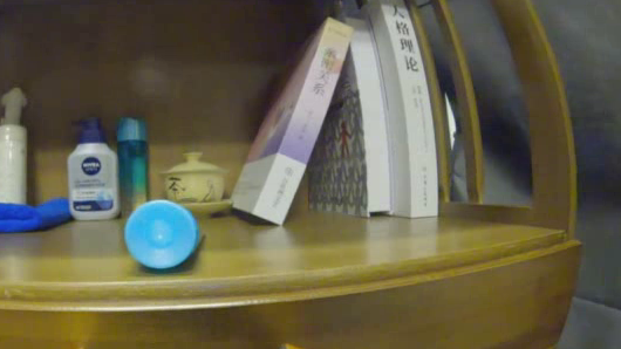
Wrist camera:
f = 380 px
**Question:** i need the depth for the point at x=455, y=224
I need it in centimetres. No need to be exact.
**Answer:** roughly 29 cm

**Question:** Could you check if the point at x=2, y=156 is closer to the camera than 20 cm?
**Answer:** no

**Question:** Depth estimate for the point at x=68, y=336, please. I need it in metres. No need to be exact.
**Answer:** roughly 0.11 m

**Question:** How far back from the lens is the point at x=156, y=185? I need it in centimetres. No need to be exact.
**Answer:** roughly 45 cm

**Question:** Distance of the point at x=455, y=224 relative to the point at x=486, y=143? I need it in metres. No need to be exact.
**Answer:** roughly 0.64 m

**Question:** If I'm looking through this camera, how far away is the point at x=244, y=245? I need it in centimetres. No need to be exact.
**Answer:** roughly 22 cm

